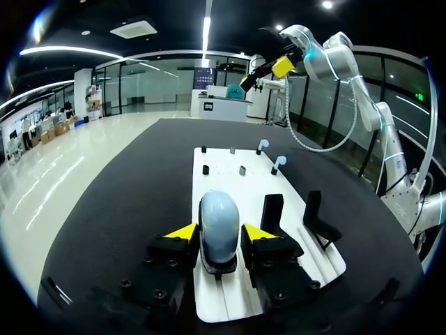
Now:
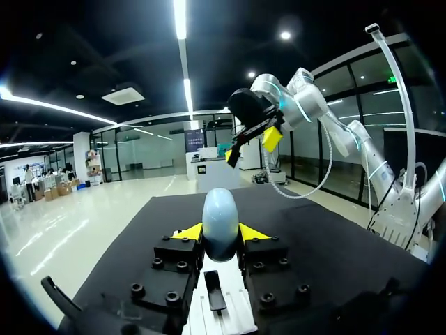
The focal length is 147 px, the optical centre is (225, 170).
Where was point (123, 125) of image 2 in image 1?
[129, 59]
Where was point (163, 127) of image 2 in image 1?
[172, 62]
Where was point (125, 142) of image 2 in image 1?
[129, 77]
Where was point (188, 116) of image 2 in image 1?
[201, 55]
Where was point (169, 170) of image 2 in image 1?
[171, 106]
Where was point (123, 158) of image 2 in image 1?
[125, 91]
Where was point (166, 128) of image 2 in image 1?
[174, 64]
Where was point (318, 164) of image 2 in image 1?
[325, 133]
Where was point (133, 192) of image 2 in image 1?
[132, 126]
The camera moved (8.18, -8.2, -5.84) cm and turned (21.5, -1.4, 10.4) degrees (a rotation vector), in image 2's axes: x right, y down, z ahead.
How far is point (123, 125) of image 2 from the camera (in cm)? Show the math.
Match in image 1: (129, 59)
Lens distortion: too large to triangulate
Depth ≈ 441.5 cm
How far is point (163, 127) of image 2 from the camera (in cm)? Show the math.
Match in image 1: (172, 62)
Lens distortion: too large to triangulate
Depth ≈ 479.5 cm
